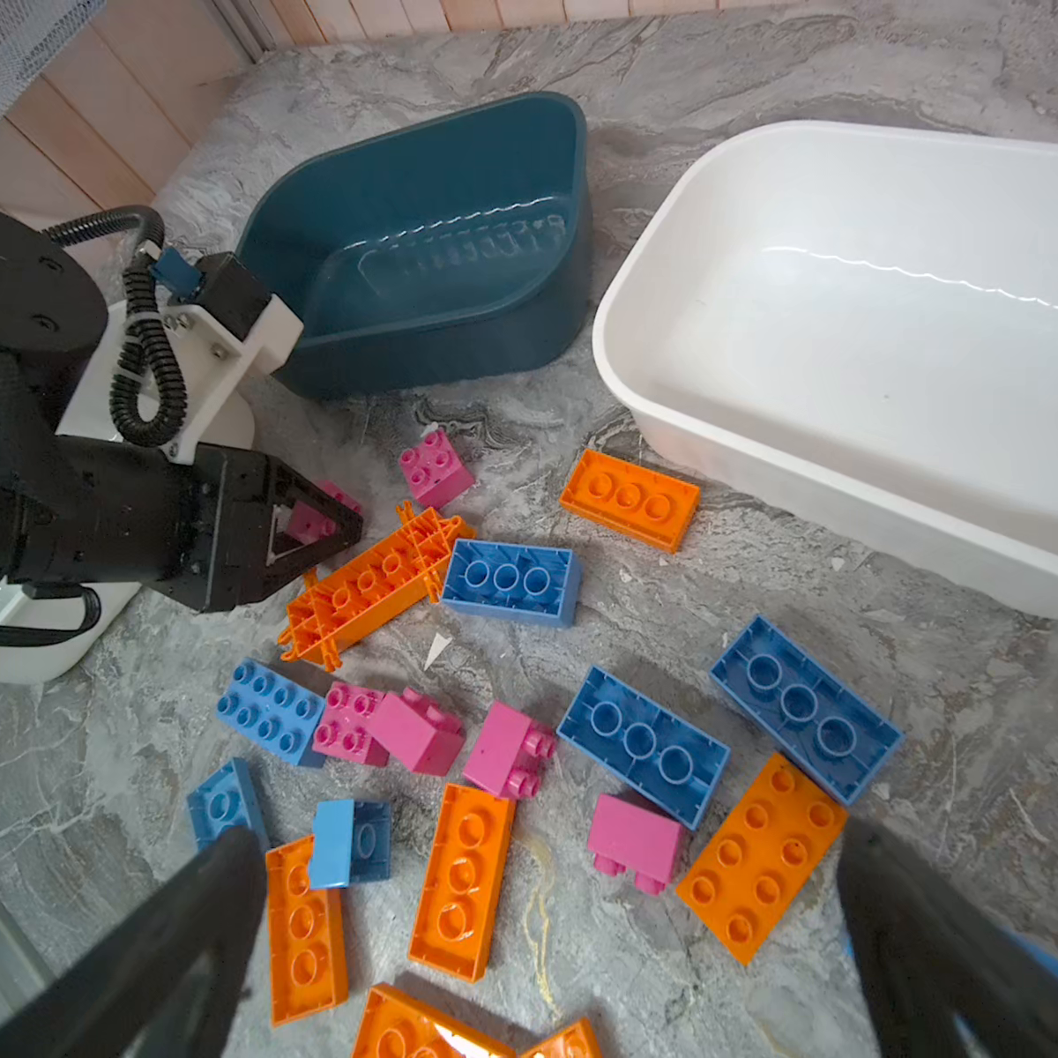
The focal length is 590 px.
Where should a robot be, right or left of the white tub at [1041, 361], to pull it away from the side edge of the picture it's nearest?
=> left
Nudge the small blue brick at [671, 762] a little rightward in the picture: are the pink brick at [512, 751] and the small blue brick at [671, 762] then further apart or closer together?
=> further apart
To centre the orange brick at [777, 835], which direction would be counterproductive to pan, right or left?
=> left
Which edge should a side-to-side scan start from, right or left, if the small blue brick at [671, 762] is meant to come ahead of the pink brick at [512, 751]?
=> right
